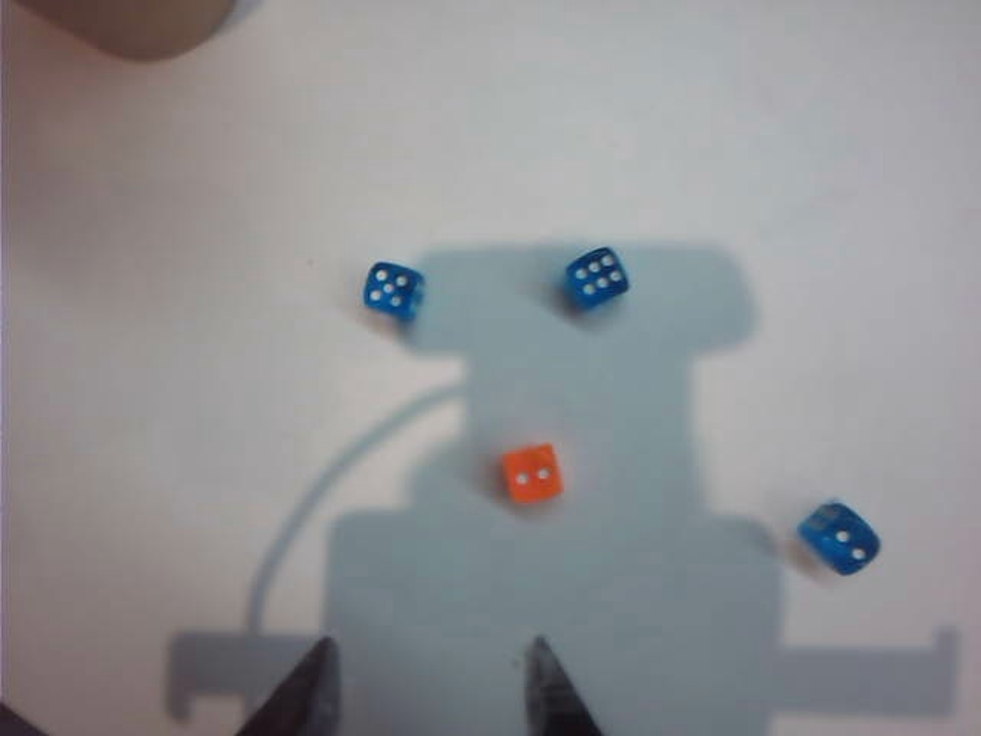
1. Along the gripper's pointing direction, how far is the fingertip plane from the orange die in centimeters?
6.0
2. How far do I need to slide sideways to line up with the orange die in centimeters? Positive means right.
1.5
